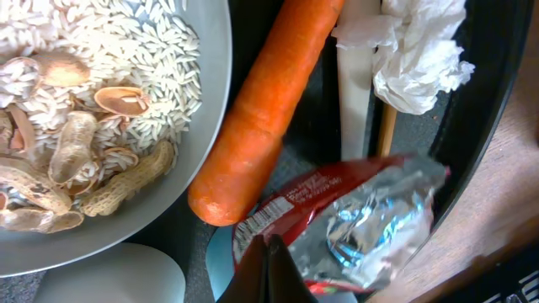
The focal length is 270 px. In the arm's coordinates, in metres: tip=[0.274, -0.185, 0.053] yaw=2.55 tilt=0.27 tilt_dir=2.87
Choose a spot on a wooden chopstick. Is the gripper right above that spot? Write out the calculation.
Wooden chopstick: pixel (386, 130)
Spot straight below the gripper: (247, 196)
Offset right in the image ≈ 0.088 m
Offset up in the image ≈ 0.019 m
Image right, in the arm's axes = (cos(yaw), sin(yaw)) = (cos(2.55), sin(2.55)) = (-0.830, 0.558)
Image up, in the arm's axes = (-sin(yaw), cos(yaw)) = (-0.558, -0.830)
Move = offset right × image right + offset up × image up = 0.088 × (-0.830, 0.558) + 0.019 × (-0.558, -0.830) = (-0.084, 0.033) m
New position = tip + move = (0.274, -0.185) + (-0.084, 0.033) = (0.190, -0.152) m
Length of the move = √((-0.084)² + 0.033²) = 0.090 m
Lined up (within 0.02 m)? 0.090 ≥ 0.02, so no
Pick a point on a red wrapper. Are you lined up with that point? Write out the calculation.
Red wrapper: pixel (354, 214)
Spot straight below the gripper: (247, 196)
Offset right in the image ≈ 0.036 m
Offset up in the image ≈ 0.005 m (as if seen from straight overhead; perspective puts the point's pixel below the landing spot)
Image right, in the arm's axes = (cos(yaw), sin(yaw)) = (cos(2.55), sin(2.55)) = (-0.830, 0.558)
Image up, in the arm's axes = (-sin(yaw), cos(yaw)) = (-0.558, -0.830)
Move = offset right × image right + offset up × image up = 0.036 × (-0.830, 0.558) + 0.005 × (-0.558, -0.830) = (-0.033, 0.016) m
New position = tip + move = (0.274, -0.185) + (-0.033, 0.016) = (0.241, -0.169) m
Length of the move = √((-0.033)² + 0.016²) = 0.037 m
Lined up (within 0.02 m)? 0.037 ≥ 0.02, so no
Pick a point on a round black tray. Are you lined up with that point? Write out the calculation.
Round black tray: pixel (483, 84)
Spot straight below the gripper: (247, 196)
Offset right in the image ≈ 0.146 m
Offset up in the image ≈ 0.046 m
Image right, in the arm's axes = (cos(yaw), sin(yaw)) = (cos(2.55), sin(2.55)) = (-0.830, 0.558)
Image up, in the arm's axes = (-sin(yaw), cos(yaw)) = (-0.558, -0.830)
Move = offset right × image right + offset up × image up = 0.146 × (-0.830, 0.558) + 0.046 × (-0.558, -0.830) = (-0.147, 0.043) m
New position = tip + move = (0.274, -0.185) + (-0.147, 0.043) = (0.127, -0.142) m
Length of the move = √((-0.147)² + 0.043²) = 0.153 m
Lined up (within 0.02 m)? 0.153 ≥ 0.02, so no
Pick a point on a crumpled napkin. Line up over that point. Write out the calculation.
Crumpled napkin: pixel (418, 50)
Spot straight below the gripper: (247, 196)
Offset right in the image ≈ 0.079 m
Offset up in the image ≈ 0.065 m
Image right, in the arm's axes = (cos(yaw), sin(yaw)) = (cos(2.55), sin(2.55)) = (-0.830, 0.558)
Image up, in the arm's axes = (-sin(yaw), cos(yaw)) = (-0.558, -0.830)
Move = offset right × image right + offset up × image up = 0.079 × (-0.830, 0.558) + 0.065 × (-0.558, -0.830) = (-0.102, -0.010) m
New position = tip + move = (0.274, -0.185) + (-0.102, -0.010) = (0.172, -0.195) m
Length of the move = √((-0.102)² + (-0.010)²) = 0.102 m
Lined up before the move (within 0.02 m)? 0.102 ≥ 0.02, so no
